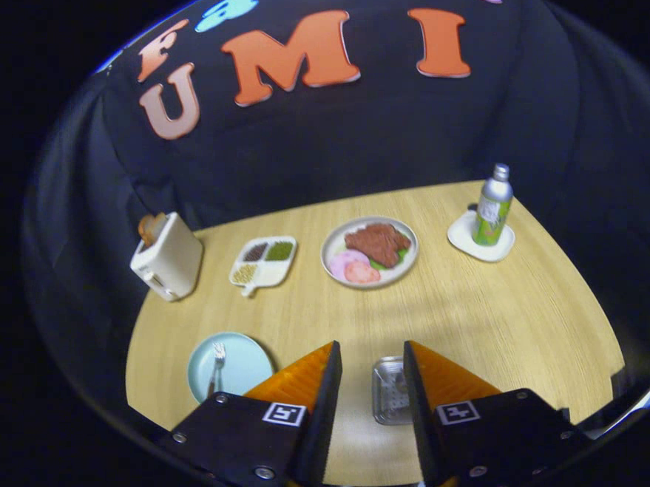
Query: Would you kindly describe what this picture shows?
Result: A two-fingered gripper is held over a light wooden table set with a toaster, a divided dish, a plate of food, a blue plate with a fork, a metal tray and a bottle, with large letters on a dark backdrop behind.
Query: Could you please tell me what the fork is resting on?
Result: The fork is resting on the light blue plate.
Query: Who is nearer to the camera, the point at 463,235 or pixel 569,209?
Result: In the depth comparison of the point at 463,235 and pixel 569,209, the closer one is the point at 463,235.
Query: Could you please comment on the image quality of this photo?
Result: The photo is a little soft, with wide-angle distortion and dark corners.
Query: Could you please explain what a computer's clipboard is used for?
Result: It temporarily holds copied or cut data so that it can be pasted elsewhere.
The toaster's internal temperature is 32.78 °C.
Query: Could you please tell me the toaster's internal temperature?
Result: 32.78 °C
